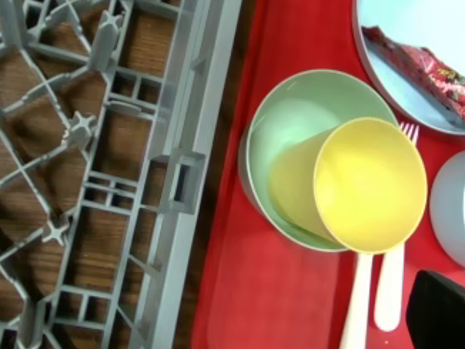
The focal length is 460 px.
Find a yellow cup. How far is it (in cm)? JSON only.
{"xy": [347, 177], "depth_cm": 32.1}
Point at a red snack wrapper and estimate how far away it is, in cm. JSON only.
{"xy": [464, 94], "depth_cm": 37.5}
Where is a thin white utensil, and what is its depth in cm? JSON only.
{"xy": [388, 302], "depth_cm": 34.6}
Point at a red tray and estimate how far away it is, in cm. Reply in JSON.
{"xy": [277, 285], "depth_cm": 33.3}
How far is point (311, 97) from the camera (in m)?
0.33
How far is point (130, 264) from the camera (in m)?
0.30
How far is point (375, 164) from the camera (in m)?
0.30
